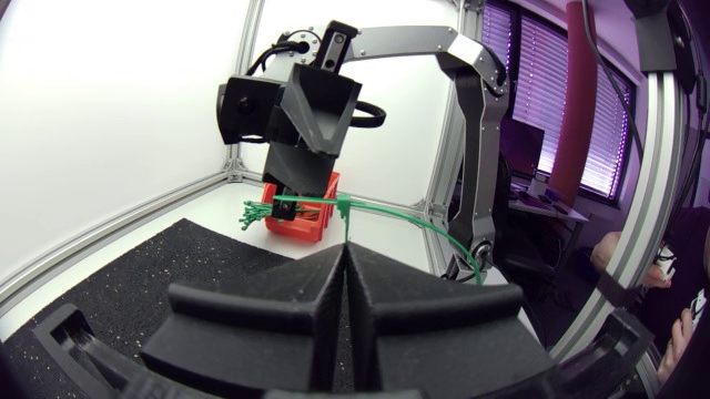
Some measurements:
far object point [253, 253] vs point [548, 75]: point [548, 75]
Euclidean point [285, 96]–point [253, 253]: 40.0 cm
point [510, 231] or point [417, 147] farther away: point [510, 231]
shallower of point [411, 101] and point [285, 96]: point [285, 96]
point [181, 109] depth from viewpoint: 58.7 cm
